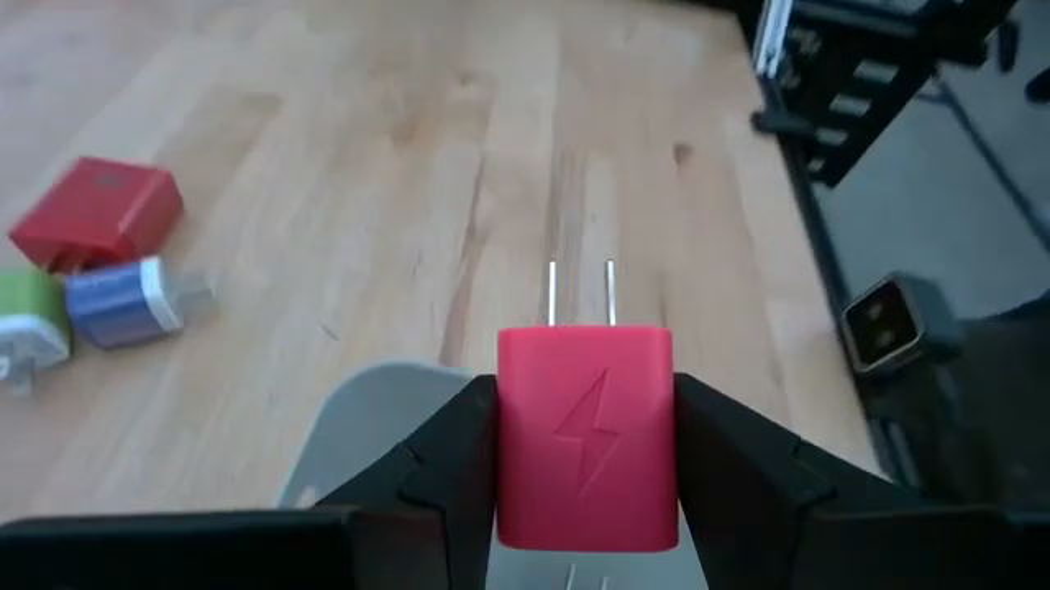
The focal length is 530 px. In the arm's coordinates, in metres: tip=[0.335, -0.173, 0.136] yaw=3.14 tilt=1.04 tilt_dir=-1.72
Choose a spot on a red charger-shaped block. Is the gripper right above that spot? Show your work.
Red charger-shaped block: at (584, 382)
Where the gripper would land: (578, 393)
Offset right in the picture ≈ -0.004 m
Offset up in the picture ≈ -0.006 m, ignoring height (the point only appears above the landing spot because of the viewpoint)
Picture right, in the arm's axes = (cos(yaw), sin(yaw)) = (cos(3.14), sin(3.14)) = (-1.000, 0.002)
Picture up, in the arm's axes = (-sin(yaw), cos(yaw)) = (-0.002, -1.000)
Move = offset right × picture right + offset up × picture up = -0.004 × (-1.000, 0.002) + (-0.006) × (-0.002, -1.000) = (0.004, 0.006) m
Goal = tip + move = (0.335, -0.173) + (0.004, 0.006) = (0.339, -0.167) m
Distance to move = √(0.004² + 0.006²) = 0.007 m
Lined up (within 0.02 m)? 0.007 < 0.02, so yes
